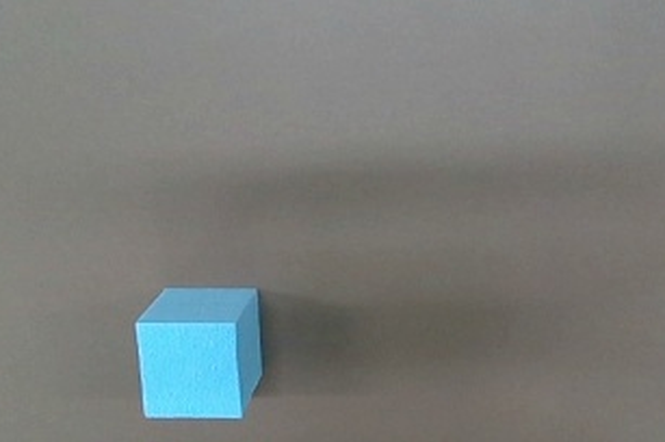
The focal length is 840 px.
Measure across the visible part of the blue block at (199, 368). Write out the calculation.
Real size ~ 8.0 cm
Endpoints: (199, 289), (199, 417)
Size in pixels = 417 - 289 = 128 px
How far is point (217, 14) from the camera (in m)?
0.48
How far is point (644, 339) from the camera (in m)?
0.53
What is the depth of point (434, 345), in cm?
54.1
